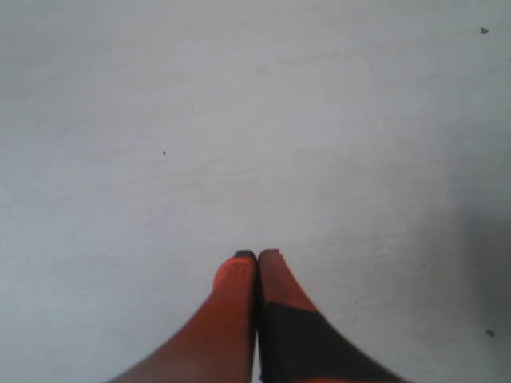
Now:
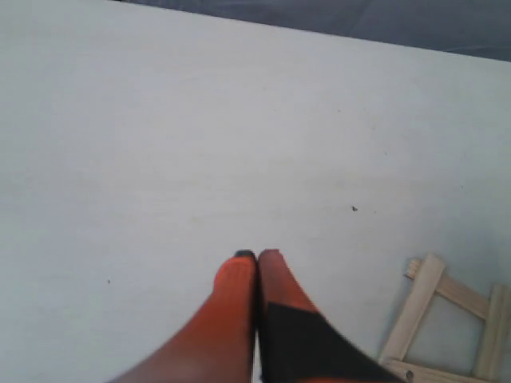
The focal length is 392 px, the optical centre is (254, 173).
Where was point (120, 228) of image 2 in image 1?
[166, 90]
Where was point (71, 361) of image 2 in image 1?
[134, 245]
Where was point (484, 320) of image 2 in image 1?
out of view
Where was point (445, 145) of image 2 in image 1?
out of view
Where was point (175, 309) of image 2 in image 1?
[247, 181]
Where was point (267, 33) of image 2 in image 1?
out of view
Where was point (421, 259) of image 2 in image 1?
out of view
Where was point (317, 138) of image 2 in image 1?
out of view
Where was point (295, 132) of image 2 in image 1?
out of view
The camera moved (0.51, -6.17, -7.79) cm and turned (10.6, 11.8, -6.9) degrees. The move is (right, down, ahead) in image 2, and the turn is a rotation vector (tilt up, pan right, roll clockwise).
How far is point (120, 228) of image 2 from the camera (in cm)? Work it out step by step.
Match in image 1: (166, 90)
Lens distortion: small
Corrected for the turn = (166, 90) rotated by (-10.6, -11.8, 6.9) degrees = (86, 145)
Parallax in y = 145 - 228 = -83 px
Pixels from centre = 145 - 173 = -28 px
Depth = (focal length * move down - pixels from centre * move ahead) / parallax = (392 * (-6.17) - (-28) * (-7.79)) / (-83) = (-2418.64 - 218.12) / (-83) = -2636.76 / (-83) = 31.8 cm
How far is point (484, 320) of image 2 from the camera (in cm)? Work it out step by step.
Match in image 1: out of view, so can't triangulate
Estimated depth: about 36.8 cm
